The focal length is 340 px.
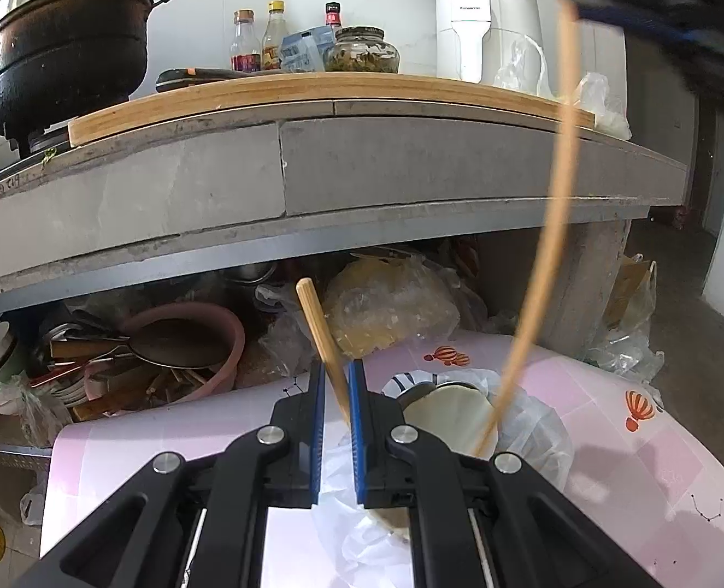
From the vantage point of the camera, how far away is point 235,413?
327 millimetres

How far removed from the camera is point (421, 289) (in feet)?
1.468

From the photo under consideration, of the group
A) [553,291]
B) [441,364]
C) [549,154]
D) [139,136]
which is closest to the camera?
[139,136]

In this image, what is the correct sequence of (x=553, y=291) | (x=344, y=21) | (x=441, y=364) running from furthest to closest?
(x=344, y=21), (x=553, y=291), (x=441, y=364)

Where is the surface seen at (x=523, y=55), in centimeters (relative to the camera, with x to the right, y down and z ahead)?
(22.5, -31.7, 32.8)

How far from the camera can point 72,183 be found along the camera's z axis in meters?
0.135

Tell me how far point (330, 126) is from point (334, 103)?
0.014 meters

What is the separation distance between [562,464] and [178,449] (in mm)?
332

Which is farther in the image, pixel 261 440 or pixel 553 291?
pixel 553 291

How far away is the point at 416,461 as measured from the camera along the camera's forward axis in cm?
7.1

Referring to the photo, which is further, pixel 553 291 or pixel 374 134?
pixel 553 291

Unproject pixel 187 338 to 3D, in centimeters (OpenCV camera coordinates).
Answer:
(-27.6, 7.1, 47.8)

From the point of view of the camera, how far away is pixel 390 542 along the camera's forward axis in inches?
3.99

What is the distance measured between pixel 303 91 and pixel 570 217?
0.322m

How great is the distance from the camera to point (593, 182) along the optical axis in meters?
0.254

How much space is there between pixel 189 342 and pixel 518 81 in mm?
616

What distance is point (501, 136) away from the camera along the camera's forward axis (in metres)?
0.206

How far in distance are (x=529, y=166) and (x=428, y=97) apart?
0.097 meters

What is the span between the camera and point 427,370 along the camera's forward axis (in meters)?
0.399

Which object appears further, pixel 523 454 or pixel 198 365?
pixel 198 365

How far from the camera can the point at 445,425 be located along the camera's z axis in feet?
0.534

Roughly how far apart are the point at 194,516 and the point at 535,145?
0.289 meters

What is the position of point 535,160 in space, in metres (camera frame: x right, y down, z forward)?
(0.138, -0.103, 0.223)
